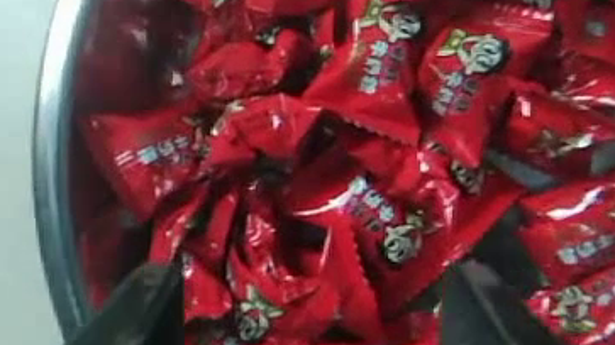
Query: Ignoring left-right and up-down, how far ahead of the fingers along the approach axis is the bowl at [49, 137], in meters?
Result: About 0.09 meters.
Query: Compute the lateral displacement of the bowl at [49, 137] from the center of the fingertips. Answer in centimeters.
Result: Best guess: 6 centimeters to the left.
